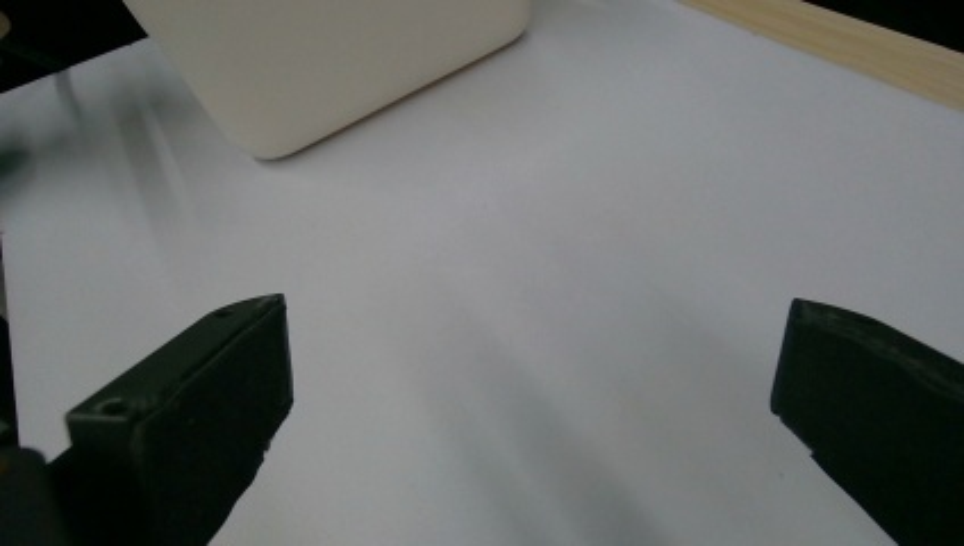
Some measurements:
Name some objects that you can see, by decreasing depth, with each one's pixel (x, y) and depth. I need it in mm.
light wooden strip: [931, 71], 324 mm
white plastic box: [278, 78], 292 mm

